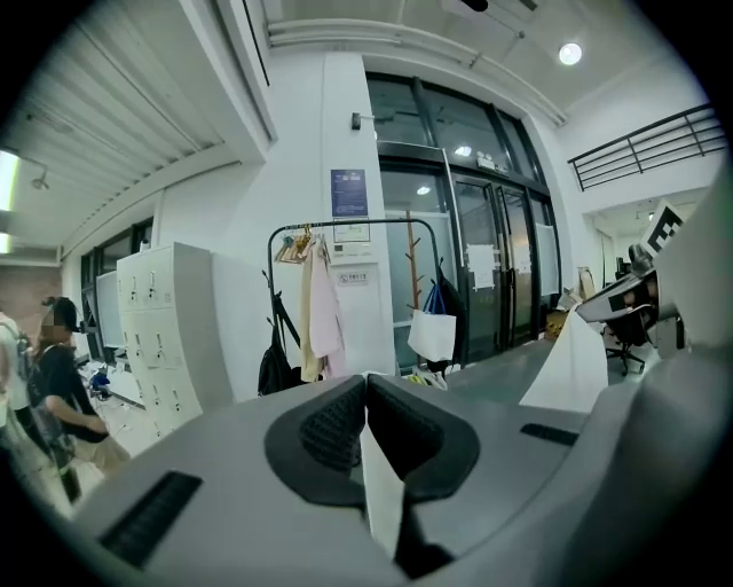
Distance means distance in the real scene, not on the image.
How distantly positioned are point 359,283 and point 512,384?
211.3 cm

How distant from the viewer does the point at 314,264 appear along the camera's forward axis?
771 millimetres

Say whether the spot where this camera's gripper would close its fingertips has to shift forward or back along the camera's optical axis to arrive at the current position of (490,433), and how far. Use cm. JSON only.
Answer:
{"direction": "back", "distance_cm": 7.0}

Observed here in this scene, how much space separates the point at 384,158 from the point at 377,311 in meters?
1.714

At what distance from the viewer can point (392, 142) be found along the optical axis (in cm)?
165.9

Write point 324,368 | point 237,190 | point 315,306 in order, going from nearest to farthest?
point 315,306 < point 324,368 < point 237,190

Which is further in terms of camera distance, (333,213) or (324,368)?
(333,213)

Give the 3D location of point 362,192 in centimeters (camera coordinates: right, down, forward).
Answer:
(-1.6, -86.3, 139.2)

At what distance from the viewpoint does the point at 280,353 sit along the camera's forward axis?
3.076ft

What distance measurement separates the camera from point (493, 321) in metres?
2.074

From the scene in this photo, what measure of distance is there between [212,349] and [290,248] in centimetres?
119.0

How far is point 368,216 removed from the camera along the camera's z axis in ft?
4.624

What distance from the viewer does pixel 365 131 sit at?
1.370 metres

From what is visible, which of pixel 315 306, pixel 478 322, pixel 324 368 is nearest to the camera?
pixel 315 306

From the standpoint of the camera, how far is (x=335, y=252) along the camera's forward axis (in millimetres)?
1383

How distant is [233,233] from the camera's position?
1260 millimetres

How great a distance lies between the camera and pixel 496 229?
6.678ft

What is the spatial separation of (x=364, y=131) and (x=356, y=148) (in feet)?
0.853

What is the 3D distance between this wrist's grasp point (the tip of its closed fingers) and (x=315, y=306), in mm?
684

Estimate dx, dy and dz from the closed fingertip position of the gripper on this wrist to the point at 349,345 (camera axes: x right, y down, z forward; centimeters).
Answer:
(-13.2, 41.8, 134.2)

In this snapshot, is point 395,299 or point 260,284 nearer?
point 260,284

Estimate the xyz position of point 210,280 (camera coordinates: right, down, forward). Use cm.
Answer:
(-132.5, -9.2, 120.4)

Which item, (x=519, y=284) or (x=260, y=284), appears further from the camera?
(x=519, y=284)

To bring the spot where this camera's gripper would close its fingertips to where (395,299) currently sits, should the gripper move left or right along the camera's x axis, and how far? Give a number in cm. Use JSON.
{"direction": "right", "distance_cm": 33.0}

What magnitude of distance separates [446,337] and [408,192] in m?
1.751

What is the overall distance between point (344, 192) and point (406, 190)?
3.028 ft

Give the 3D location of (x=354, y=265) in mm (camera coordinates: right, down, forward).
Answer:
(-82, -214, 1433)
